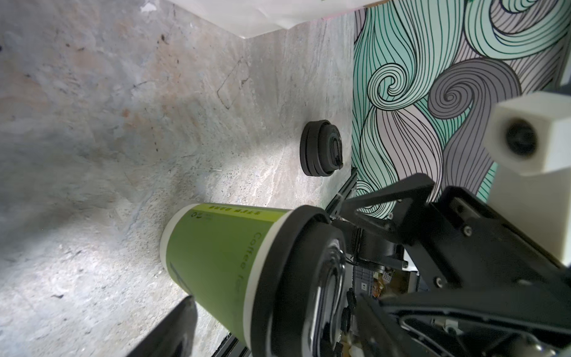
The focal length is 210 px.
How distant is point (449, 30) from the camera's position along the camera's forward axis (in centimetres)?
51.7

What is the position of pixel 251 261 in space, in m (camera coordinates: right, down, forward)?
(-0.017, 0.039, 0.102)

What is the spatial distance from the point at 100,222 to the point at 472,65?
2.398 ft

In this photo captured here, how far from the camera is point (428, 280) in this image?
6.58 inches

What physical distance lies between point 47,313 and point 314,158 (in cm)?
30.3

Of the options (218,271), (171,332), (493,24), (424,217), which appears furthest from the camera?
(493,24)

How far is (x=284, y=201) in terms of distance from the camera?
31.2 centimetres

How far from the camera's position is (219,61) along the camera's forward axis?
0.19 m

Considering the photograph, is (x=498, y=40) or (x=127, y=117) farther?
(x=498, y=40)

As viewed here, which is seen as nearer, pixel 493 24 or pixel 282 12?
pixel 282 12

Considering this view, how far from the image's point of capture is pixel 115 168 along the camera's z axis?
12.6cm

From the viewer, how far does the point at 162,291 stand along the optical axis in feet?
0.52

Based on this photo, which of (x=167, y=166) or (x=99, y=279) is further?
(x=167, y=166)

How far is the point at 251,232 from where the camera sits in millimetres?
113

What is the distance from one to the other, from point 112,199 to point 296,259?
0.12 m

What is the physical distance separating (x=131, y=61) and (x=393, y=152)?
677 millimetres

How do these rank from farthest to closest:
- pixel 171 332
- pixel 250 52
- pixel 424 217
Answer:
pixel 250 52
pixel 424 217
pixel 171 332

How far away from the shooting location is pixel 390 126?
0.64 m

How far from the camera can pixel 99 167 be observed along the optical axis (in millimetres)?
119

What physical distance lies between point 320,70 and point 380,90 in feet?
1.05

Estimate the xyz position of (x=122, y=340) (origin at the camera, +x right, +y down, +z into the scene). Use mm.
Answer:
(-112, 104, 136)

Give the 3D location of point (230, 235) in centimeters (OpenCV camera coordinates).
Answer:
(-3.2, 3.1, 11.9)

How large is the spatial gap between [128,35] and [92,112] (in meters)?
0.05
